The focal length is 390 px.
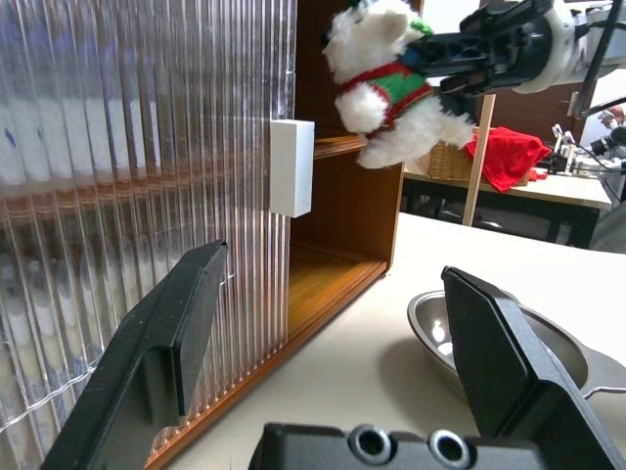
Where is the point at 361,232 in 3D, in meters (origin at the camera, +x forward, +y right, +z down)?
(0.484, 0.060, -0.004)

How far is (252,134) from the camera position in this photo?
0.221 metres

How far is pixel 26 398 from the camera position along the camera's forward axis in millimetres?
150

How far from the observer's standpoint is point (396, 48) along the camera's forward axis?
0.266m

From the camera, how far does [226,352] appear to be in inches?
9.74

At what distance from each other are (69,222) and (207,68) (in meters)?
0.095

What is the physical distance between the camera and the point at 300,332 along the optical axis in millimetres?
331

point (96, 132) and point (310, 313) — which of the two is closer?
point (96, 132)

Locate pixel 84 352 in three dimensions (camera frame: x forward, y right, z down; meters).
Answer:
(0.166, -0.099, 0.050)

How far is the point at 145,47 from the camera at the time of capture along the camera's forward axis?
157mm

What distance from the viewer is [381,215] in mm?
464

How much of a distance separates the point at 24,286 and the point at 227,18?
0.488 feet

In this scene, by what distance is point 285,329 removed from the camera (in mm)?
301

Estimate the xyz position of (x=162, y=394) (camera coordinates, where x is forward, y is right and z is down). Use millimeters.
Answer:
(71, -28, 29)

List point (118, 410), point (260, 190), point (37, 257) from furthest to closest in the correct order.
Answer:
point (260, 190)
point (37, 257)
point (118, 410)

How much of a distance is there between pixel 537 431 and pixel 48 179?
163mm

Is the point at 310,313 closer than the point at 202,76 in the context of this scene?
No

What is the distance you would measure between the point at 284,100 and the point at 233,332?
0.149 meters

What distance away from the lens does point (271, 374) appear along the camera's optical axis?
0.308m

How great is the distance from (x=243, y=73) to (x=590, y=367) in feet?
1.006

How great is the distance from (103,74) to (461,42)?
9.13 inches

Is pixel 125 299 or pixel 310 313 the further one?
pixel 310 313

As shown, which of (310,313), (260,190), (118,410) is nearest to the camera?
(118,410)
